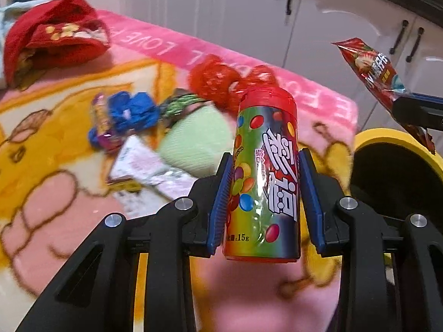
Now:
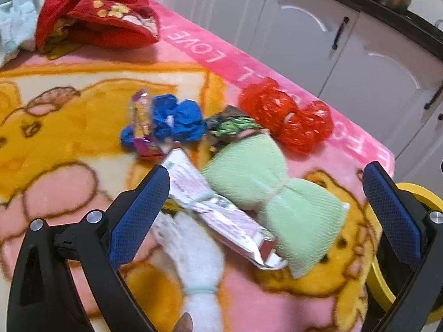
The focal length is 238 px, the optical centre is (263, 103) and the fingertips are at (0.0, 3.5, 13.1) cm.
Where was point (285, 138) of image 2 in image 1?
[233, 106]
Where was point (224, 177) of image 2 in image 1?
[174, 151]
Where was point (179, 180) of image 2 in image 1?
[136, 161]
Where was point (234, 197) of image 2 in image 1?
[186, 166]
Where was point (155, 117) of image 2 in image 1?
[112, 114]
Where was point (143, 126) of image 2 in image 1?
[102, 123]
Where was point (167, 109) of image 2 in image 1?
[122, 105]
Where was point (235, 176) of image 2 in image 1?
[184, 147]
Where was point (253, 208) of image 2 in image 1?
[205, 174]
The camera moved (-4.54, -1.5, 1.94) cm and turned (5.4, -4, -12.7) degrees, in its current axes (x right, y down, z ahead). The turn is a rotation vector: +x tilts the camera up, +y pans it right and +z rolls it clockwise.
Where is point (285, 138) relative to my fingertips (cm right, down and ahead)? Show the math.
In image 1: (233, 106)
Lens distortion: small
Without the rotation = (233, 106) rotated by (-5.4, 4, 12.7) degrees = (247, 123)
Parallax in x = 247 − 285 = -38 px
Pixels from centre = 247 − 263 = -16 px
Depth = (focal length × move right − pixels from centre × move ahead) ÷ parallax = (238 × (-4.54) − (-16) × 1.94) ÷ (-38) = (-1080.52 − (-31.04)) ÷ (-38) = -1049.48 ÷ (-38) = 27.6 cm
Right of the camera = (x − centre x) × depth ÷ focal length = (285 − 263) × 27.6 ÷ 238 = 2.6 cm
Down from the camera = (y − centre y) × depth ÷ focal length = (138 − 103) × 27.6 ÷ 238 = 4.1 cm
From the fingertips = (right, down, depth) − fingertips = (2.6, 4.1, 27.6) − (0.0, 3.5, 13.1) = (2.6, 0.6, 14.5) cm
Is that point where the fingertips would close? no
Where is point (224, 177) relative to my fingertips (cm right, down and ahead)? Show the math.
In image 1: (174, 151)
Lens distortion: too large to triangulate
Depth by eye ≈ 18.7 cm
Right of the camera ≈ -3.2 cm
Down from the camera ≈ 6.1 cm
From the fingertips = (right, down, depth) − fingertips = (-3.2, 6.1, 18.7) − (0.0, 3.5, 13.1) = (-3.2, 2.6, 5.6) cm
Is that point where the fingertips would close? no
